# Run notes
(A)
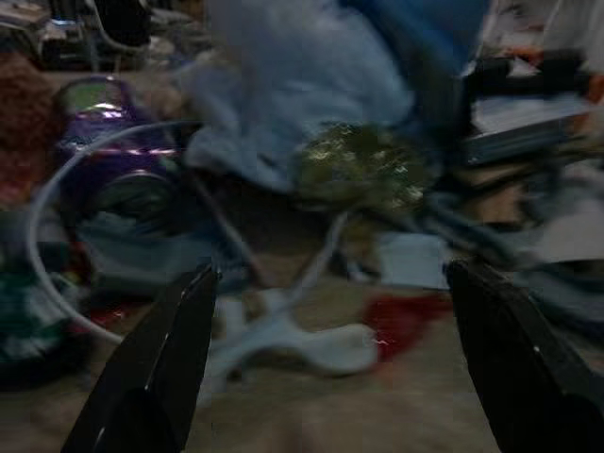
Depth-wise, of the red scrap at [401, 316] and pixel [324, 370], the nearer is pixel [324, 370].
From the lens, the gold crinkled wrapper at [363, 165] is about 25.3 cm away.
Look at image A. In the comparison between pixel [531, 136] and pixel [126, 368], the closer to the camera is pixel [126, 368].
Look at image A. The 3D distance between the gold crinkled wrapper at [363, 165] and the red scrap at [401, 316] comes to 9.9 cm.
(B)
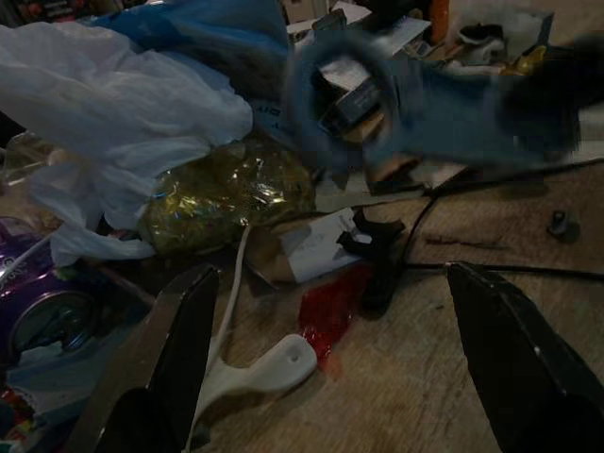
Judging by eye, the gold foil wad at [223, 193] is 25.5 cm from the camera.
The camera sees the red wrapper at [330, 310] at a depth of 22.4 cm.
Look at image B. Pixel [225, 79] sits 26.6 cm from the camera.
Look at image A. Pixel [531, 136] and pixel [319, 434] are 29.8 cm apart.
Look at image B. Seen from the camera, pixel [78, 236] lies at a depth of 24.0 cm.
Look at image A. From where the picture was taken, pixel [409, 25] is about 26.4 cm away.
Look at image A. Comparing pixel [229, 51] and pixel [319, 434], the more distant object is pixel [229, 51].
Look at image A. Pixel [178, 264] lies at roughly 23.5 cm from the camera.
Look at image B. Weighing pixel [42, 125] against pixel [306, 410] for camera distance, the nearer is pixel [306, 410].
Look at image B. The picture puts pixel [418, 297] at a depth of 21.6 cm.
